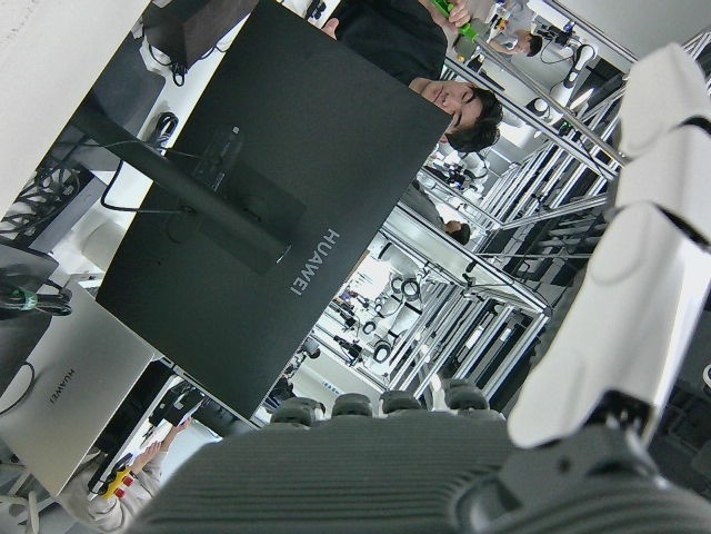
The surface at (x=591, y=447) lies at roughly 0.072 meters from the camera.
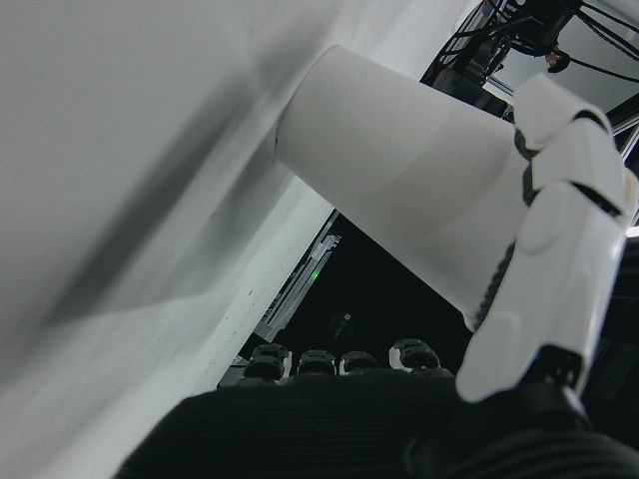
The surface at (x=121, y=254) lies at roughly 0.120 meters from the camera.
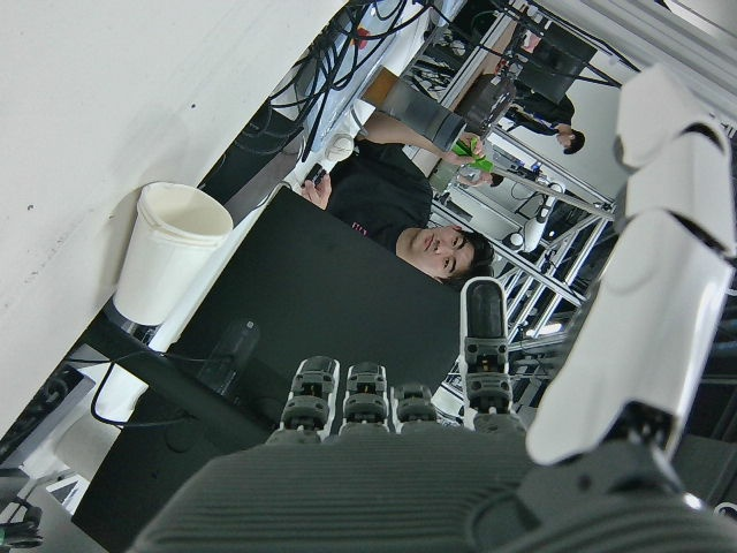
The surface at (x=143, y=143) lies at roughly 0.415 meters from the camera.
